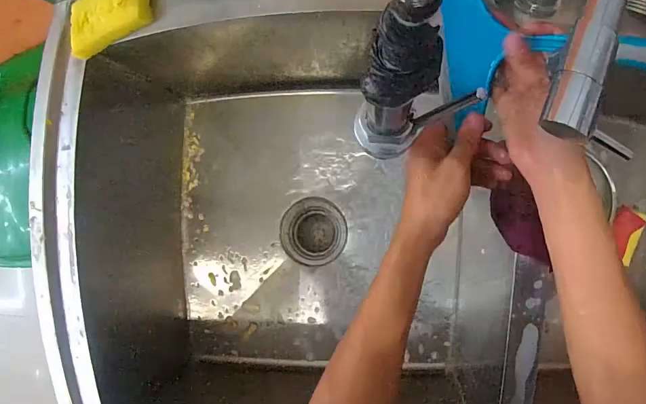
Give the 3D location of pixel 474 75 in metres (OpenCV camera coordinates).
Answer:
(0.124, -0.114, 0.333)

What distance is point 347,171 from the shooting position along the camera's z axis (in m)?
0.708

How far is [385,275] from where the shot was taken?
0.326m

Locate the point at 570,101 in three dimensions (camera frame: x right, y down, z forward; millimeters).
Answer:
(115, -54, 172)

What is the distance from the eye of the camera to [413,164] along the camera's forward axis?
36.0 cm

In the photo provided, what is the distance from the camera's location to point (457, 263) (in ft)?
2.201

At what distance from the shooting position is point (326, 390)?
299mm

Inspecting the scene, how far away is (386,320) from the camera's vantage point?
1.036 ft

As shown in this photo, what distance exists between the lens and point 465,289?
25.87 inches

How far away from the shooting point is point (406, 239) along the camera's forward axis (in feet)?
1.098

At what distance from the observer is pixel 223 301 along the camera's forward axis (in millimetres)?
742

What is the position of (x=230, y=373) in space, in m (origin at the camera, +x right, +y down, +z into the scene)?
(-0.189, 0.316, 0.740)
